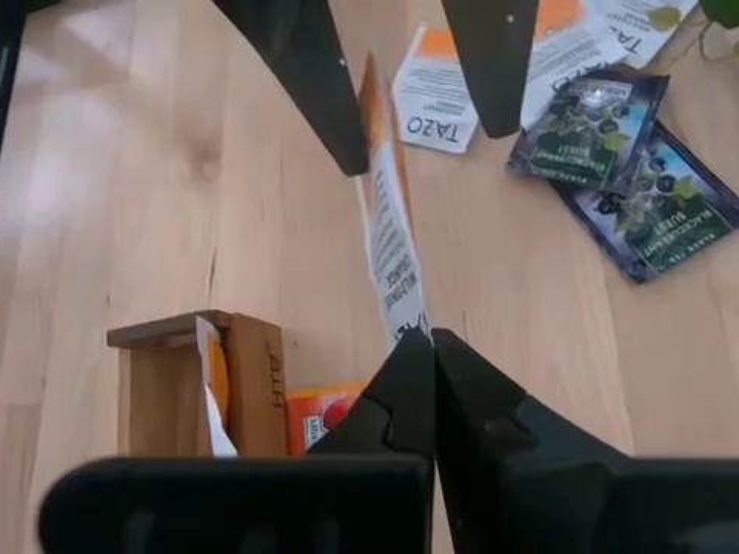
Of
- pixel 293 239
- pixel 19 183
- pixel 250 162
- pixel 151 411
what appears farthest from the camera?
pixel 19 183

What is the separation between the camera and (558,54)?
0.29 metres

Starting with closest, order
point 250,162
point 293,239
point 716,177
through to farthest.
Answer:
1. point 716,177
2. point 293,239
3. point 250,162

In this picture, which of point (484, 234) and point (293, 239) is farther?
point (293, 239)

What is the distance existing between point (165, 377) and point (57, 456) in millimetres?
115

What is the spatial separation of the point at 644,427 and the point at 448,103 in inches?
8.29

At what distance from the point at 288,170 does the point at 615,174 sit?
0.20 m

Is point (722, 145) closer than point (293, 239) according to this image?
Yes

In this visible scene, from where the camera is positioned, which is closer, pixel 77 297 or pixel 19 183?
pixel 77 297

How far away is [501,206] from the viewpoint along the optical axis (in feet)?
0.93

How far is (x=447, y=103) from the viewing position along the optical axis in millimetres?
310

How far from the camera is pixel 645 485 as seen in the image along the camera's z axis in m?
0.03

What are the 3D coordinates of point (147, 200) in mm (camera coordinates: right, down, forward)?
(-166, -57, 370)

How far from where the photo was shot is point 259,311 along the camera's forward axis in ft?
1.04

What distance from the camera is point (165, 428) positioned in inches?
11.49

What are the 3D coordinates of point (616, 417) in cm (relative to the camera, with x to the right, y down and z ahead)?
(11.9, 6.8, 24.0)

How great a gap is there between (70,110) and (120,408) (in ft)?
0.96

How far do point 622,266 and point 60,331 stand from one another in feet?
1.24

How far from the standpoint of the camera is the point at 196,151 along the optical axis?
36.7 centimetres

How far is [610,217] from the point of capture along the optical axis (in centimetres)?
26.1

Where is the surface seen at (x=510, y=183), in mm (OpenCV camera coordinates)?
(81, -54, 286)

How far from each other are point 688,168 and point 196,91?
1.105 feet

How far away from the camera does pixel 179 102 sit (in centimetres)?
38.6
